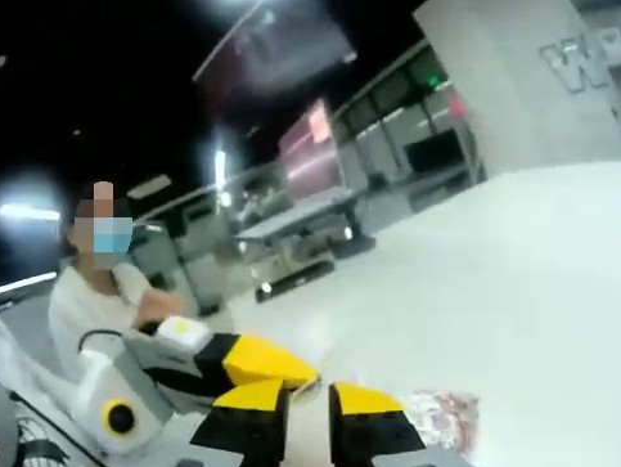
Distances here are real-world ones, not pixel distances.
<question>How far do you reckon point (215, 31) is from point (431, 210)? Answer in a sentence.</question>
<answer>Between point (215, 31) and point (431, 210), the distance is 262.4 cm.</answer>
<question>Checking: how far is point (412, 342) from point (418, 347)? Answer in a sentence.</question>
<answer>The distance separating point (412, 342) and point (418, 347) is roughly 1.1 cm.</answer>
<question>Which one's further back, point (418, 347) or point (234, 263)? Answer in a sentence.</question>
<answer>Of point (418, 347) and point (234, 263), the one with the larger depth is point (234, 263).</answer>
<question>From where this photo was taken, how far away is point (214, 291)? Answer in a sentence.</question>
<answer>From where the picture was taken, point (214, 291) is about 385.3 cm away.</answer>
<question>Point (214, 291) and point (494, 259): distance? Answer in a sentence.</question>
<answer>The distance separating point (214, 291) and point (494, 259) is roughly 401.7 cm.</answer>
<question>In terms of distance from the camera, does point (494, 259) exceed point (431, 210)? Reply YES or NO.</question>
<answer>NO.</answer>
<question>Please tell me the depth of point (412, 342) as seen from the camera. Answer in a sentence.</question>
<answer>Point (412, 342) appears at a camera distance of 22.3 cm.</answer>
